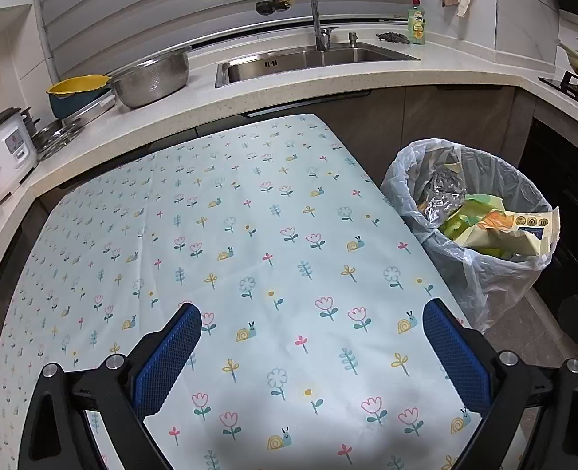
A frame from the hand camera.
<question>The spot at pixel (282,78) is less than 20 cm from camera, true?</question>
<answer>No.</answer>
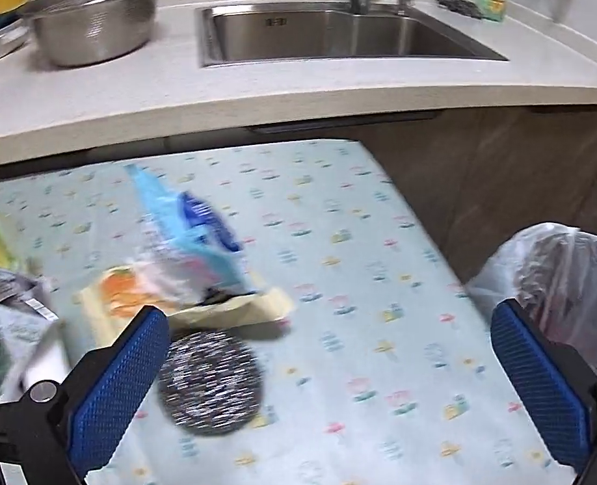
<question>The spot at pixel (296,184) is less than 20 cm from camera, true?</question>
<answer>No.</answer>
